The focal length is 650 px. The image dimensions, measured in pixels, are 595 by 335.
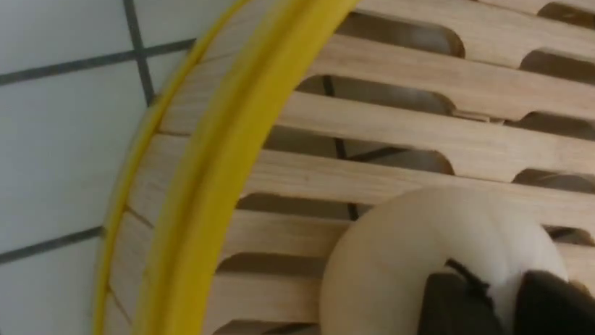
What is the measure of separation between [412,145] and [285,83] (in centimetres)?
4.9

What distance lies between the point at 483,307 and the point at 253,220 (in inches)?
1.67

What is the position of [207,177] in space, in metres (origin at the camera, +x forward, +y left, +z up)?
(0.096, 0.013, -0.001)

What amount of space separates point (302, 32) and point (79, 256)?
8.6 cm

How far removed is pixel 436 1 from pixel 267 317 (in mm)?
74

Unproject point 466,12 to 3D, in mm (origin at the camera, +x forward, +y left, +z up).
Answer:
(144, -36, 33)

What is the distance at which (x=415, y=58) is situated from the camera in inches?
5.49

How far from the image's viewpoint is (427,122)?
0.14m

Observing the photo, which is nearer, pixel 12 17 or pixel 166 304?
pixel 166 304

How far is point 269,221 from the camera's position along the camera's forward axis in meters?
0.12

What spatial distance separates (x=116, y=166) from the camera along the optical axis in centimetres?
15.7

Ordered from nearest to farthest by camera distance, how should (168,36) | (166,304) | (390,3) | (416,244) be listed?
1. (166,304)
2. (416,244)
3. (390,3)
4. (168,36)

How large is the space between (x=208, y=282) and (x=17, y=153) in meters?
0.07

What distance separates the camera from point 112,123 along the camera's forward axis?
0.16m

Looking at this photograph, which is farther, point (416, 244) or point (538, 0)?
point (538, 0)

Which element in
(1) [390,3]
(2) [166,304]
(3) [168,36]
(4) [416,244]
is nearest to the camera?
(2) [166,304]

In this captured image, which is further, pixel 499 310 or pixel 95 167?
pixel 95 167

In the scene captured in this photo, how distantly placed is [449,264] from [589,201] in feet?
0.24

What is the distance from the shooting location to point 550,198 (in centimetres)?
15.8

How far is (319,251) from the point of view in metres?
0.13

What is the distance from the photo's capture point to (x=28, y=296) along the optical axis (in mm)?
150

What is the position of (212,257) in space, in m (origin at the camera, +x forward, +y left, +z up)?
(0.096, 0.013, -0.013)

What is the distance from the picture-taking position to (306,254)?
128 millimetres
